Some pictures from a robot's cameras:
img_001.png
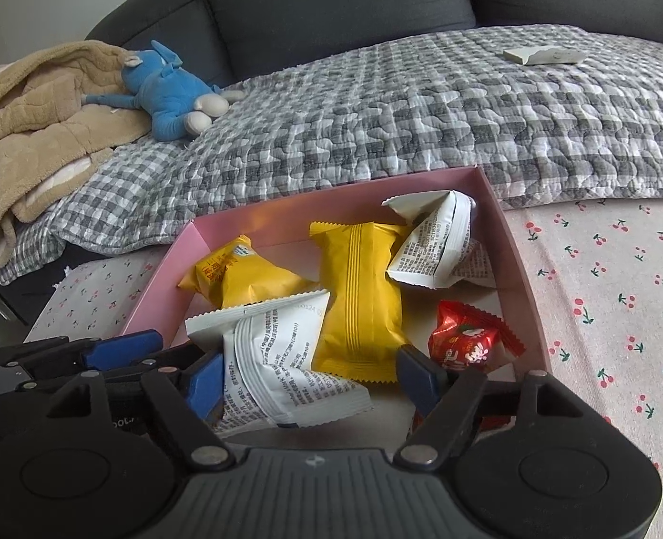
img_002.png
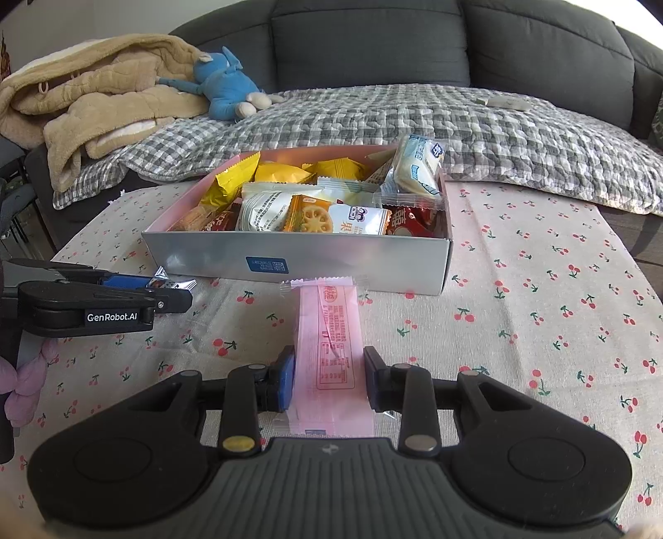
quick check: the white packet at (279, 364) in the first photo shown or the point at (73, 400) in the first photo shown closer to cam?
Weighing the white packet at (279, 364) in the first photo shown against the point at (73, 400) in the first photo shown for camera distance, the nearer is the point at (73, 400) in the first photo shown.
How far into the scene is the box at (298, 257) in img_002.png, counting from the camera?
The camera sees the box at (298, 257) in img_002.png at a depth of 0.205 m.
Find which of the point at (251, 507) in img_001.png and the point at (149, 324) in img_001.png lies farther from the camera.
Between the point at (251, 507) in img_001.png and the point at (149, 324) in img_001.png, the more distant from the lens is the point at (149, 324) in img_001.png.
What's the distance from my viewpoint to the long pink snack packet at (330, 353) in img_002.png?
The long pink snack packet at (330, 353) in img_002.png lies at roughly 0.131 m from the camera.
